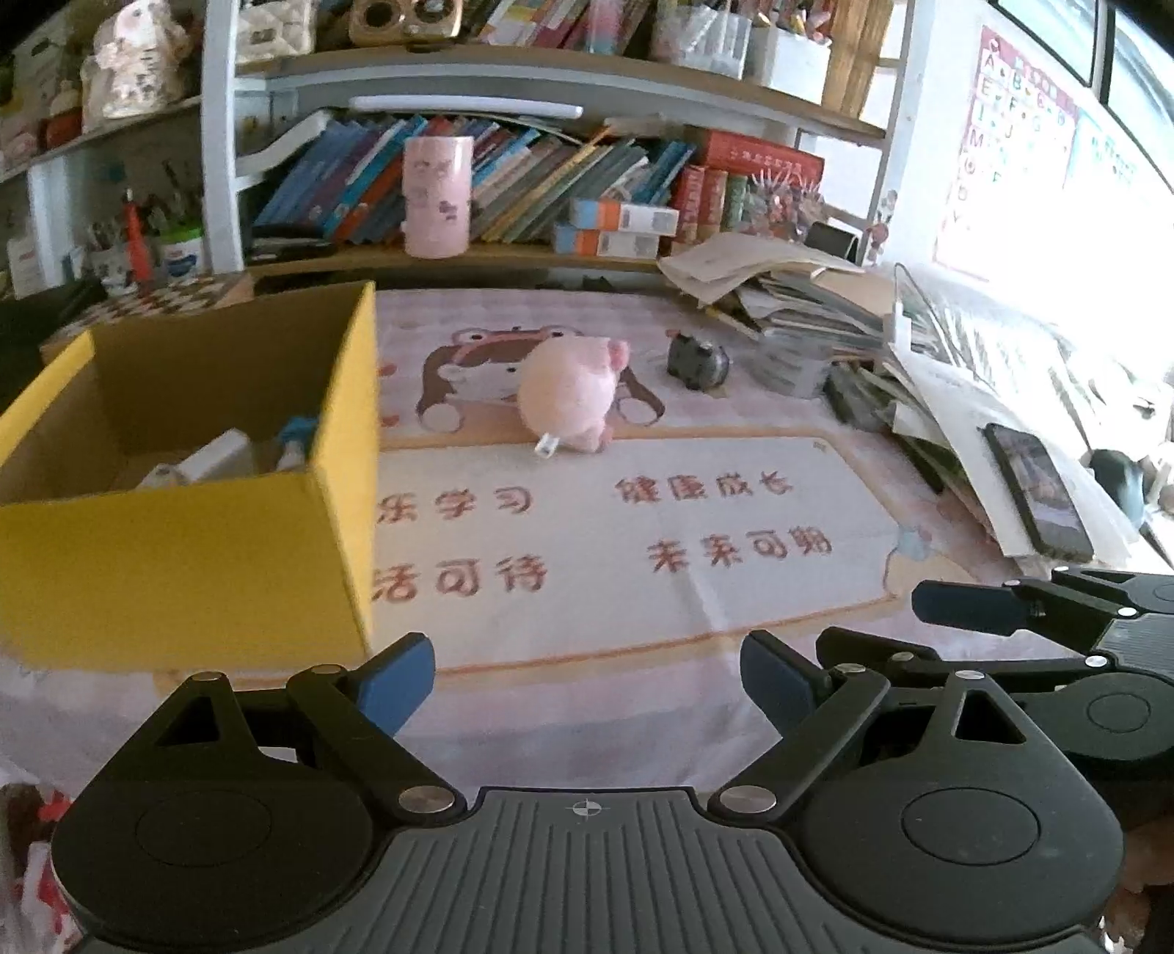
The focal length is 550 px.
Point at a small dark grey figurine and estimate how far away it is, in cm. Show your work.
Location: (698, 362)
Edges: (688, 389), (704, 341)
Size in the image = √((704 − 688)² + (389 − 341)²) = 51 px
True size ≈ 4.8 cm
Depth = focal length × true size ÷ size in the image = 550 × 4.8 ÷ 51 = 51.8 cm
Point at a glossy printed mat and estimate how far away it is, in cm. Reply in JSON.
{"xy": [661, 514], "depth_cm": 36.0}
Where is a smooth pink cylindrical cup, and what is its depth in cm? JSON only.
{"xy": [437, 197], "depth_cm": 58.3}
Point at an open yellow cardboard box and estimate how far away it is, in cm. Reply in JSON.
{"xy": [184, 558], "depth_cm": 17.1}
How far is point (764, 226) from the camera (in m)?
0.71
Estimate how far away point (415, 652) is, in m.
0.12
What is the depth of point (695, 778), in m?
0.23
